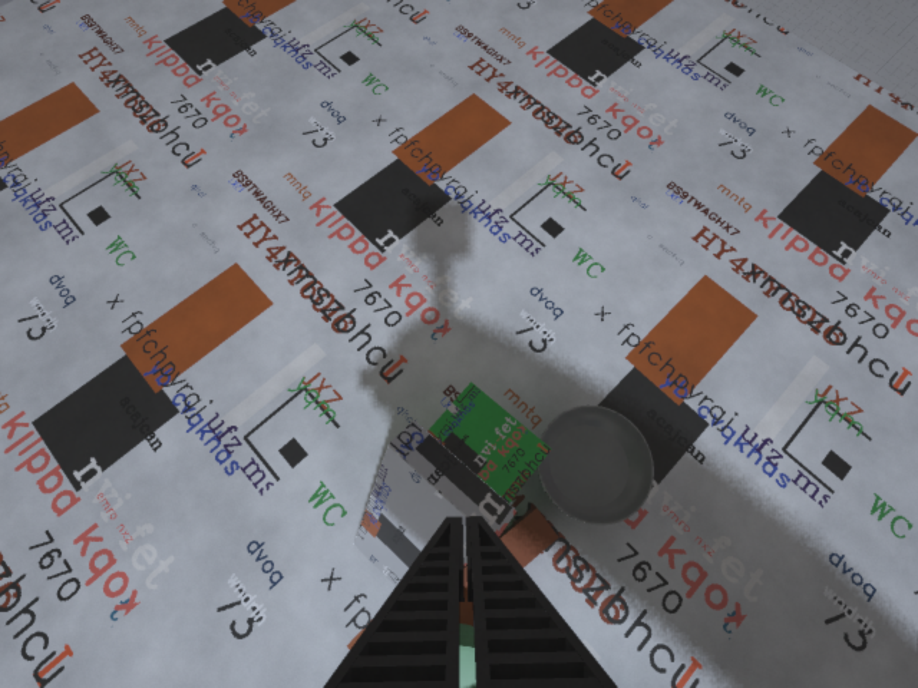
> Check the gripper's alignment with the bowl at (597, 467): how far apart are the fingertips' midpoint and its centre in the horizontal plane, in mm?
108
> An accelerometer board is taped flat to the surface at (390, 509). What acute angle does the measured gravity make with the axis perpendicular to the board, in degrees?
67
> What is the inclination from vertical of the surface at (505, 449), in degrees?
90
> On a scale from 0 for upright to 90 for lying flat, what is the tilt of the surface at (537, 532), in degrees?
90
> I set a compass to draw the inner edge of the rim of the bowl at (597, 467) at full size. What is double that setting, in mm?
83
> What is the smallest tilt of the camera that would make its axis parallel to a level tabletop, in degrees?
70
